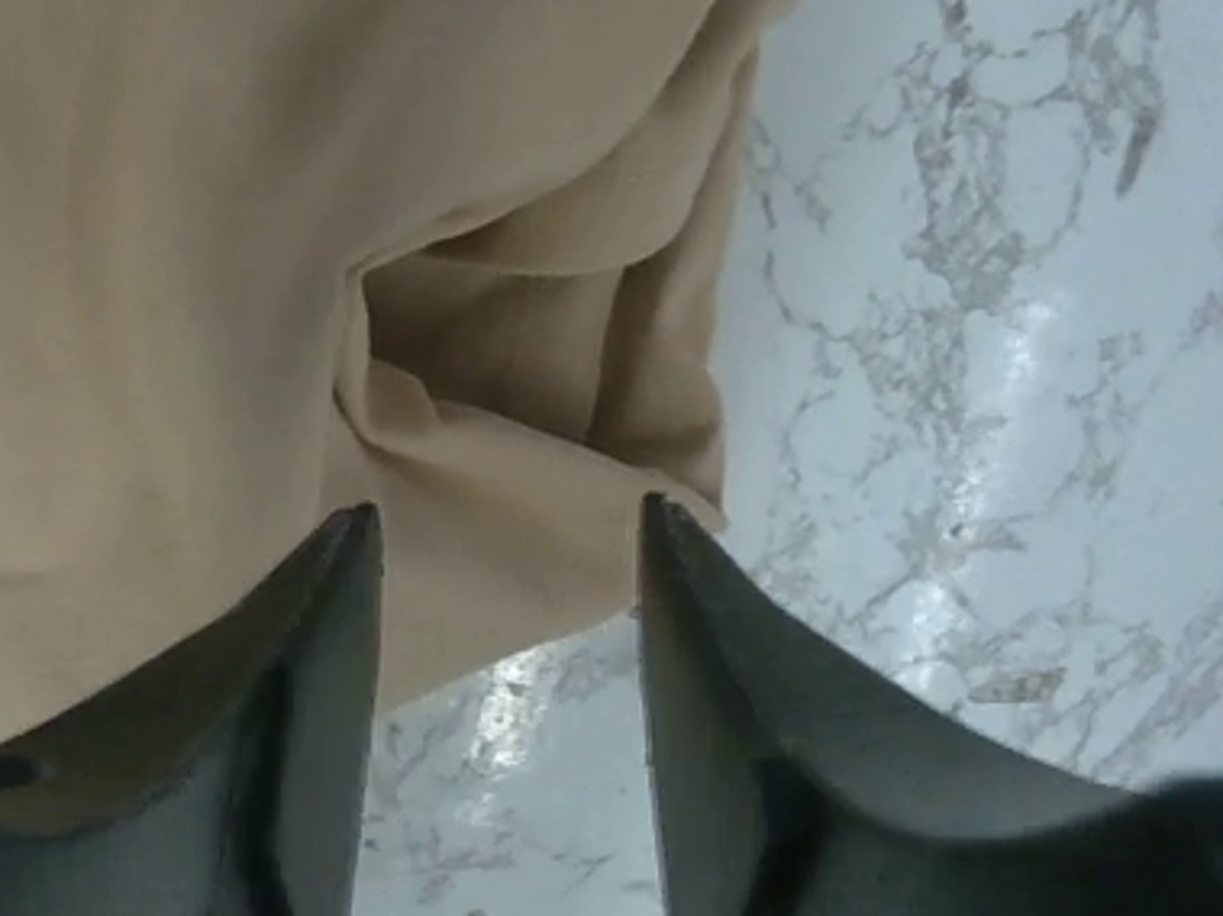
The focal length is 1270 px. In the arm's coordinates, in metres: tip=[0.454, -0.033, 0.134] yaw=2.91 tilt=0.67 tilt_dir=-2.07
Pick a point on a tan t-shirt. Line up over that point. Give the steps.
Tan t-shirt: pixel (46, 82)
Spot straight below the gripper: (426, 394)
Offset right in the image ≈ -0.057 m
Offset up in the image ≈ 0.052 m
Image right, in the arm's axes = (cos(yaw), sin(yaw)) = (cos(2.91), sin(2.91)) = (-0.973, 0.230)
Image up, in the arm's axes = (-sin(yaw), cos(yaw)) = (-0.230, -0.973)
Move = offset right × image right + offset up × image up = -0.057 × (-0.973, 0.230) + 0.052 × (-0.230, -0.973) = (0.044, -0.064) m
Target = tip + move = (0.454, -0.033) + (0.044, -0.064) = (0.498, -0.097) m
Length of the move = √(0.044² + (-0.064)²) = 0.078 m
Lined up before the move (within 0.02 m)? 0.078 ≥ 0.02, so no
